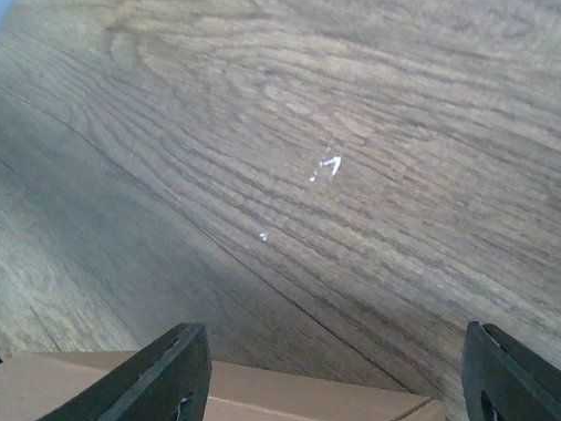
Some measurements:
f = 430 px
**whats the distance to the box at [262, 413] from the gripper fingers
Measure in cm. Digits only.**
6.5

